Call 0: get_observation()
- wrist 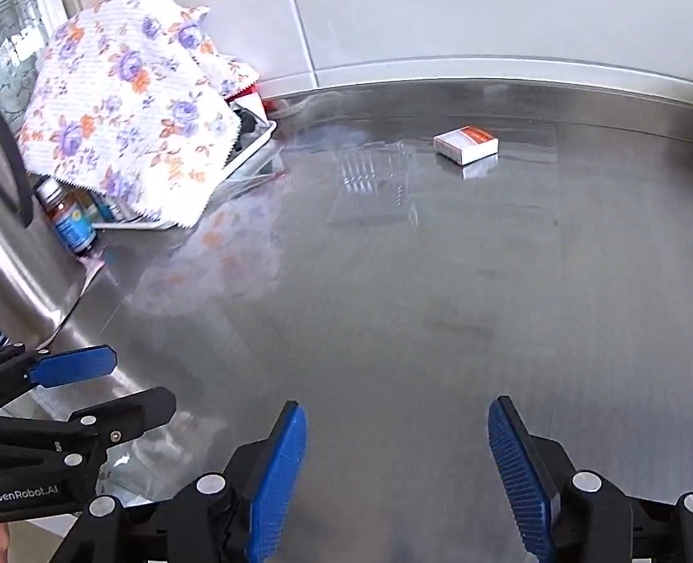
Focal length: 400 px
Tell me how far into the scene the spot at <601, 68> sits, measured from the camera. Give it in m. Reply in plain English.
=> The spot at <601, 68> sits 0.349 metres from the camera.
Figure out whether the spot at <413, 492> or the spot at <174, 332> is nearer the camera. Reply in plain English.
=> Checking the spot at <174, 332> against the spot at <413, 492>, the one with less depth is the spot at <413, 492>.
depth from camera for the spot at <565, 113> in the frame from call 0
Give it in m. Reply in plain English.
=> The depth of the spot at <565, 113> in the frame from call 0 is 0.405 metres.
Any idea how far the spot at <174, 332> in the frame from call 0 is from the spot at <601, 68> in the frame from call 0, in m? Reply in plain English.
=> In the real scene, the spot at <174, 332> in the frame from call 0 and the spot at <601, 68> in the frame from call 0 are separated by 0.537 metres, point to point.
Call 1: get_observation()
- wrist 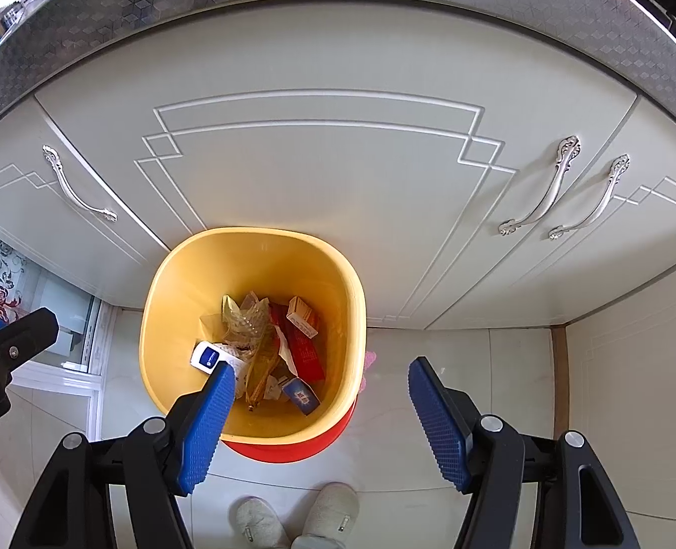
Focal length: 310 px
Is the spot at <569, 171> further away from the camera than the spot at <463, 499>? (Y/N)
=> N
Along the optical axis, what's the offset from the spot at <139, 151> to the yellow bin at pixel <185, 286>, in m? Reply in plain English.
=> Relative to the spot at <139, 151>, the yellow bin at pixel <185, 286> is further back by 0.143 metres.
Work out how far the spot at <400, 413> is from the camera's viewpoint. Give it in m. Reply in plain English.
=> The scene depth at the spot at <400, 413> is 0.673 metres.
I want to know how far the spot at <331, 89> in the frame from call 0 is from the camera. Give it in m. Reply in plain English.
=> The spot at <331, 89> in the frame from call 0 sits 0.528 metres from the camera.
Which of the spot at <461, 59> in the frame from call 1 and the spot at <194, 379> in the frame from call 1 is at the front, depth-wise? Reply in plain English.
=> From the camera's viewpoint, the closer of the spot at <461, 59> in the frame from call 1 and the spot at <194, 379> in the frame from call 1 is the spot at <461, 59> in the frame from call 1.
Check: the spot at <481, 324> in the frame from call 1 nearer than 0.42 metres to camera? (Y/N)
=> N
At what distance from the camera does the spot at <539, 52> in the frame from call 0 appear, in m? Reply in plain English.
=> The spot at <539, 52> in the frame from call 0 appears at a camera distance of 0.375 metres.
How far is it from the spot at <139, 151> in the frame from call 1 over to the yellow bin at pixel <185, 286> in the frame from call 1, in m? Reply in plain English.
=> The distance separating the spot at <139, 151> in the frame from call 1 and the yellow bin at pixel <185, 286> in the frame from call 1 is roughly 0.185 metres.
